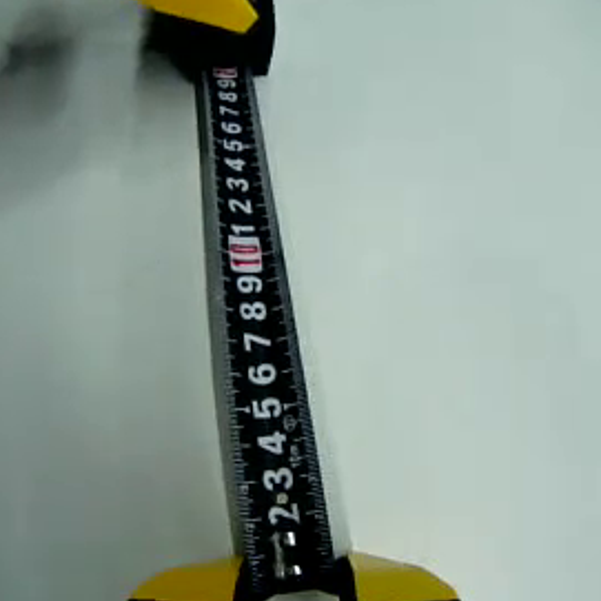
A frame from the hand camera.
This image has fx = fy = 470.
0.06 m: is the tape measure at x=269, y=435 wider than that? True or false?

false

